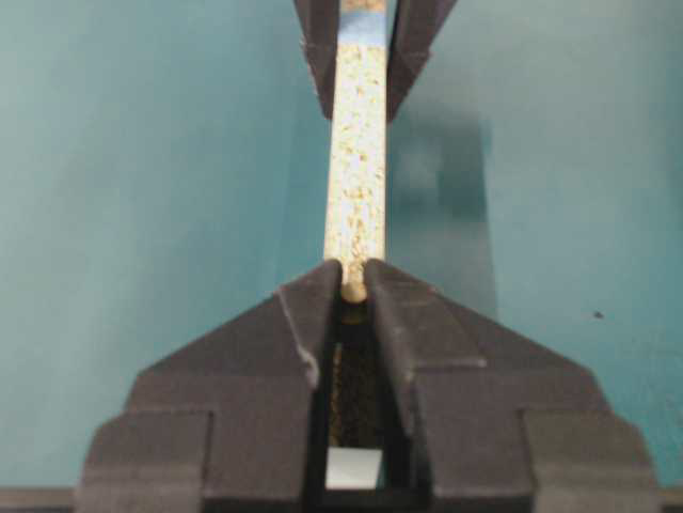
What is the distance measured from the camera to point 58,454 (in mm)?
174

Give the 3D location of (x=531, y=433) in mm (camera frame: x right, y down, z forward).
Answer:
(22, 19, 78)

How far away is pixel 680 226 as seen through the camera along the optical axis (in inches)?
7.96

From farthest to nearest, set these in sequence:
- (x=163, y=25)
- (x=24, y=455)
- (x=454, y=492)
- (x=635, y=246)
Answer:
(x=163, y=25) → (x=635, y=246) → (x=24, y=455) → (x=454, y=492)

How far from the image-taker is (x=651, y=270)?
7.56 inches

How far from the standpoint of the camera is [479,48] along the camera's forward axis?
0.759ft

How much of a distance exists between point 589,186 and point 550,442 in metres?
0.15

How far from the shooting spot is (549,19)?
241 mm

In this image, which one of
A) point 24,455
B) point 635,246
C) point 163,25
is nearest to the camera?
point 24,455

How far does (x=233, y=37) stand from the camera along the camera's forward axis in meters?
0.24

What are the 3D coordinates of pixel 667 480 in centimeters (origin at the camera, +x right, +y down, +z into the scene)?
(7.9, 5.1, 16.6)

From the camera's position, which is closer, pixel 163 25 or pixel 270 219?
pixel 270 219

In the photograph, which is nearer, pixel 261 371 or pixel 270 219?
pixel 261 371

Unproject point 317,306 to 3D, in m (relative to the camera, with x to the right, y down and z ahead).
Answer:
(-0.004, 0.007, 0.123)

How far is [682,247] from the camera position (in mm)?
198

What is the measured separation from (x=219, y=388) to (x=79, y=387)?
0.361 ft

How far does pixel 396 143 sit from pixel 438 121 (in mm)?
17

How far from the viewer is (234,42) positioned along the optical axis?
0.778ft

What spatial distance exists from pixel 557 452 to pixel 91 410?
0.14 meters

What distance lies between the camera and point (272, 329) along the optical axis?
0.11 m

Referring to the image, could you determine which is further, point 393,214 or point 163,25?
point 163,25

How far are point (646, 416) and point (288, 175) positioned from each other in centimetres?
11.9

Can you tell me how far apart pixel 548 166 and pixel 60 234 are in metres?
0.15
